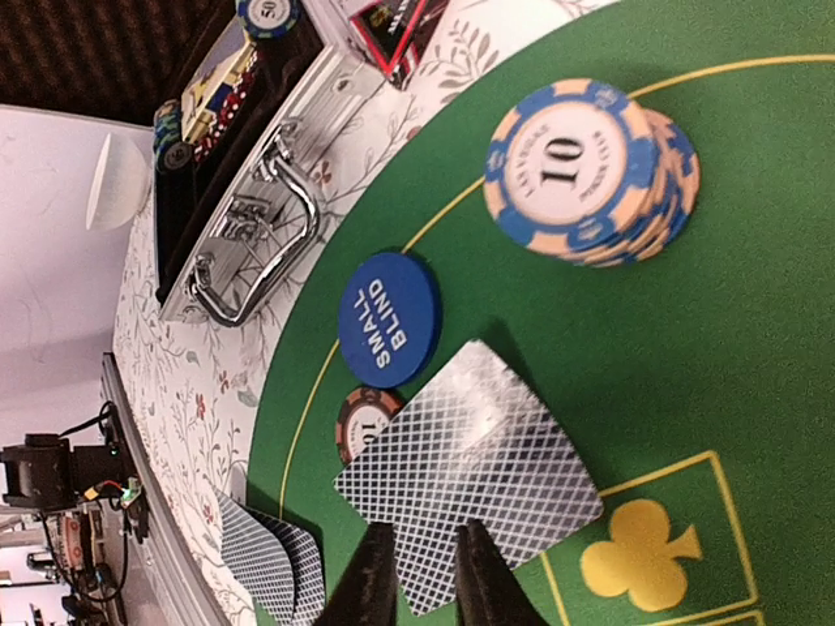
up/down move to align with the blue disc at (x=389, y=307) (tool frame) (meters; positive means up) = 0.023
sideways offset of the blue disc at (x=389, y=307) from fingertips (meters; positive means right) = -0.012
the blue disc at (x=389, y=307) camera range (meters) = 0.154
